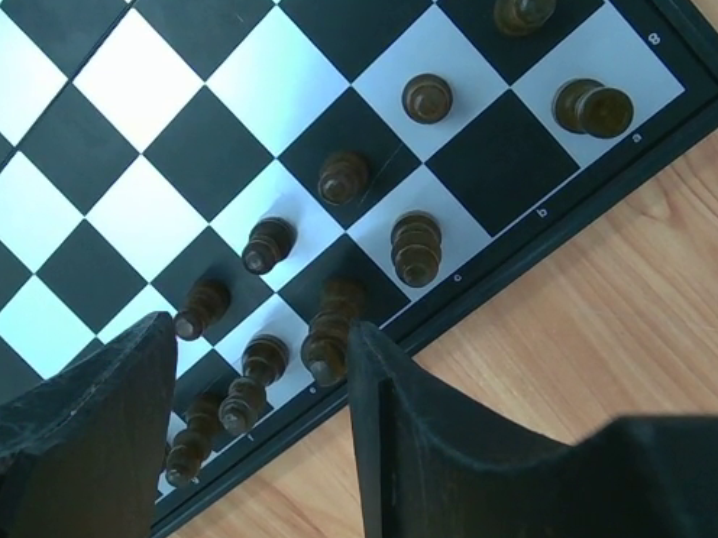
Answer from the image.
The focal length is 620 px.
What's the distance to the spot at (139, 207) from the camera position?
~224 mm

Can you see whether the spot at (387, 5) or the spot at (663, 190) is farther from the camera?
the spot at (663, 190)

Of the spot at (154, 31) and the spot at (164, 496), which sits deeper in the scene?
the spot at (164, 496)

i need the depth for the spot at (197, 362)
~243 mm

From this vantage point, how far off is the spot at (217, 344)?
~240 mm

